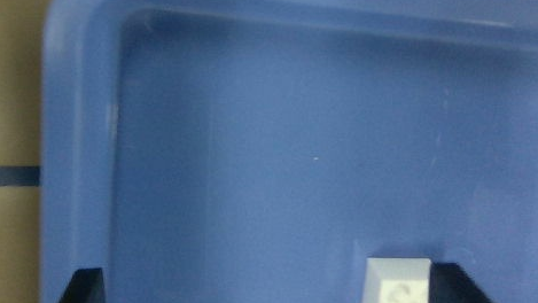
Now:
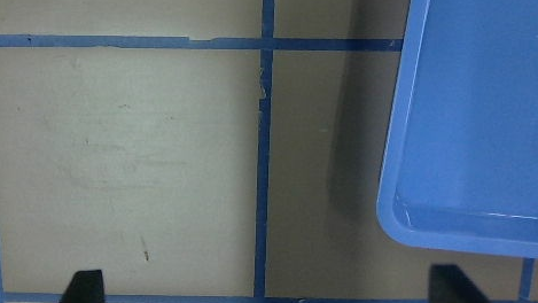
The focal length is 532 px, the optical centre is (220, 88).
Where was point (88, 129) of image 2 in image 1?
out of view
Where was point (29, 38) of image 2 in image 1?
out of view
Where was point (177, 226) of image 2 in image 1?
out of view
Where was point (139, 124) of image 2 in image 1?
out of view
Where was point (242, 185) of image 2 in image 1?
out of view
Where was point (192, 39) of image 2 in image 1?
out of view
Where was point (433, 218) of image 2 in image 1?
out of view
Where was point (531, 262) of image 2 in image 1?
out of view
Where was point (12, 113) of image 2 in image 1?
out of view
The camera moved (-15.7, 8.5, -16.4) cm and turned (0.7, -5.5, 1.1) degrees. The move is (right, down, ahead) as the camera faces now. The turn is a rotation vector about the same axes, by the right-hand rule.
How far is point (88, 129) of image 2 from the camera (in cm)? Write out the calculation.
Match in image 1: out of view, so can't triangulate
Estimated depth ≈ 45.6 cm
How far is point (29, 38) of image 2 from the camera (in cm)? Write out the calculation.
Match in image 1: out of view, so can't triangulate
Estimated depth ≈ 44.0 cm
